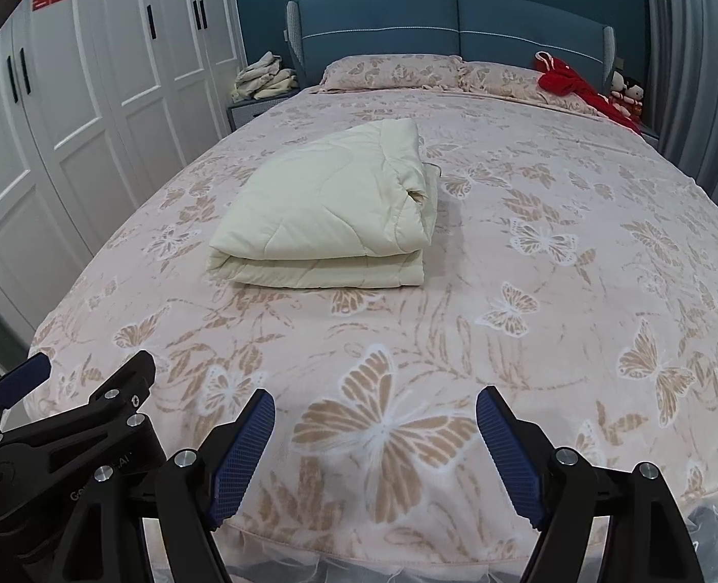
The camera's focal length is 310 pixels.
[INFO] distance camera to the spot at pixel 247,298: 15 in
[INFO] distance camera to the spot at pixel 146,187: 47 in
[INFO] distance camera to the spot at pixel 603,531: 6 in
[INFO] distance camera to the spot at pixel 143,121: 42 in
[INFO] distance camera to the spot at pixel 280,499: 8 in
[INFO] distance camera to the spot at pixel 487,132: 29 in
